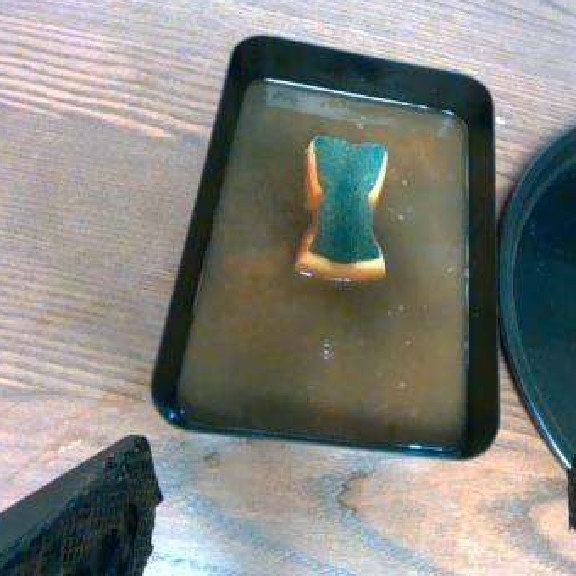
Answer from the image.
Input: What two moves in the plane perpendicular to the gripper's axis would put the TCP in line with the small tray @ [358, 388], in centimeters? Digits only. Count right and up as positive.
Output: -0.4, -13.6
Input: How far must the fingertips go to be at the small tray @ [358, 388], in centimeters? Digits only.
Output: 23.7
